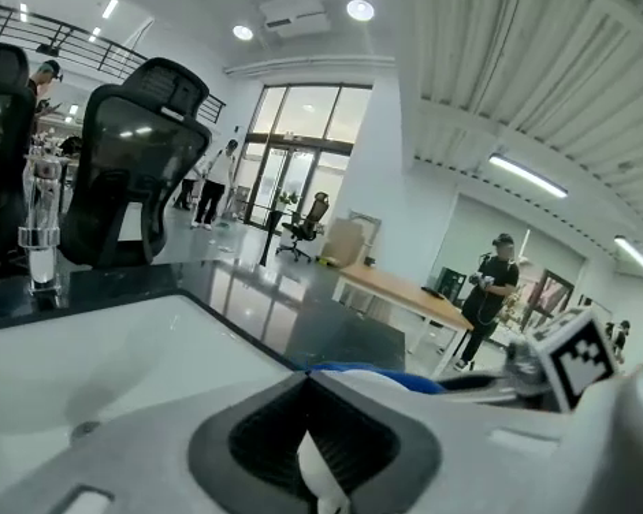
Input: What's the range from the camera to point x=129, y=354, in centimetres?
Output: About 16.1 centimetres.
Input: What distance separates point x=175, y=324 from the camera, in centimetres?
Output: About 23.9 centimetres.
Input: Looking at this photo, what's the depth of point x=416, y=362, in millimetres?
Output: About 2044 millimetres.
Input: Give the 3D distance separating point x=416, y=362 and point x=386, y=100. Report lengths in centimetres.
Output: About 496.8 centimetres.
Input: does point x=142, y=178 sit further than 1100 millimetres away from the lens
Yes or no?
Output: No.
